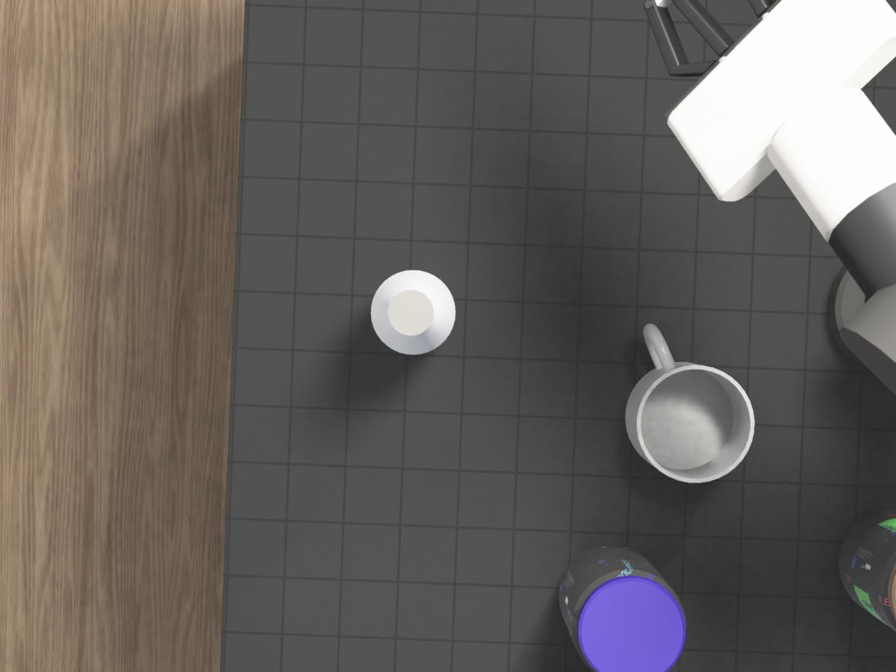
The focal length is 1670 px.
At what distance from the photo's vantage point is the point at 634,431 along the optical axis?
1266 mm

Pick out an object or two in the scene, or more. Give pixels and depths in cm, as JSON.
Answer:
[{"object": "mug", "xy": [688, 417], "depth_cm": 131.8}, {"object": "jar", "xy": [621, 611], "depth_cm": 117.1}]

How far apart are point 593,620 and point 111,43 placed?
4.198ft

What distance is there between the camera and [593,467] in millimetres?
1322

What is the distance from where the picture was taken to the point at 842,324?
4.223 ft

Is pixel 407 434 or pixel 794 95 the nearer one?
pixel 794 95

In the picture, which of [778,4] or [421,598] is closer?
[778,4]

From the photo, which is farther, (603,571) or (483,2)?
(483,2)

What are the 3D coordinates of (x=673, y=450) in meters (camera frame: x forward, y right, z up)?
(1.319, 0.179, -0.091)

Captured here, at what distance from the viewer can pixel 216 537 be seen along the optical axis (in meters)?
2.19

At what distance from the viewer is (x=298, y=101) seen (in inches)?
51.85

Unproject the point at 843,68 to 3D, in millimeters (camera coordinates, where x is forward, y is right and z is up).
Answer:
(858, 203, 138)

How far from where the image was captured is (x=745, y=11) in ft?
4.32

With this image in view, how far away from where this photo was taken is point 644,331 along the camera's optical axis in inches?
50.37

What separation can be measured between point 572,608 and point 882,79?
487 mm

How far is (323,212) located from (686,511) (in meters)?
0.37

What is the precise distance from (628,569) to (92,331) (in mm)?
1167

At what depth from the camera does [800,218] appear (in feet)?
4.33
